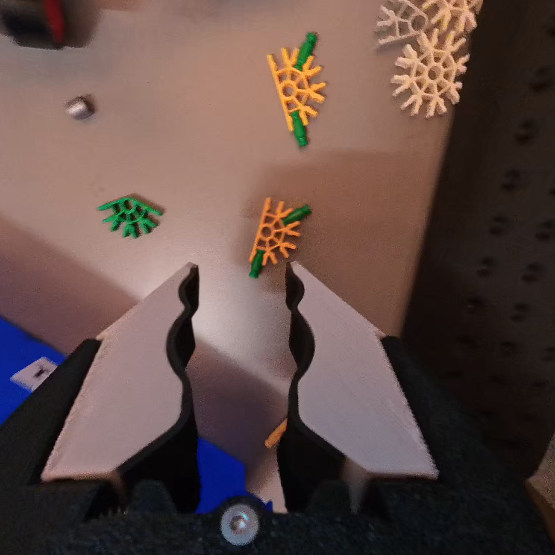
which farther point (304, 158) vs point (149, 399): point (304, 158)
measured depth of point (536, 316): 0.198 meters
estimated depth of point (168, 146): 0.198 meters
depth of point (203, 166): 0.200 meters
